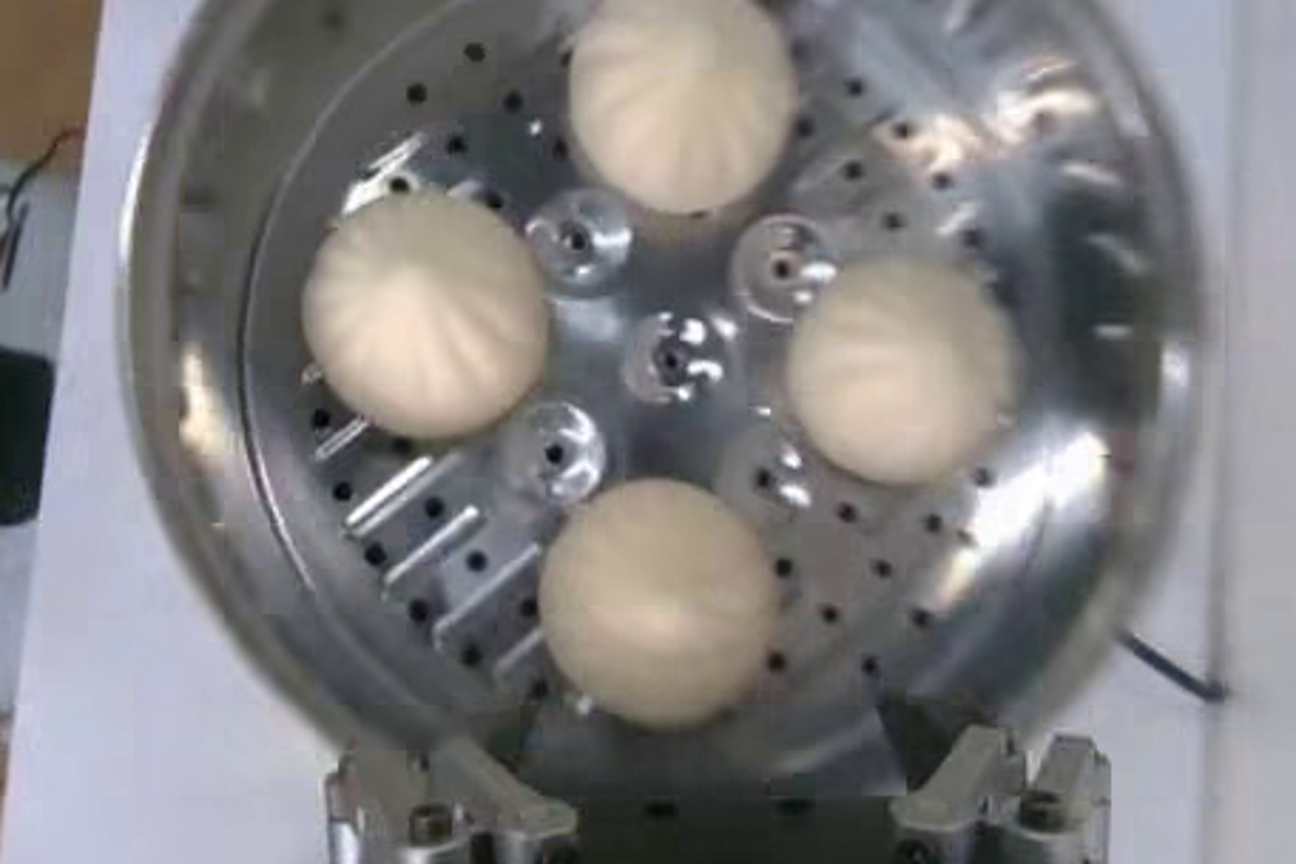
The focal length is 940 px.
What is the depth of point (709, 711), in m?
0.281
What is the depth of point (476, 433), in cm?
31.5
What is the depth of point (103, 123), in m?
0.450
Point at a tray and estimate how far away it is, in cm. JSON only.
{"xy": [680, 348], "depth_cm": 32.2}
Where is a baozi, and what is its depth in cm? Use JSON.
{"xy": [657, 601], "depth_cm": 26.5}
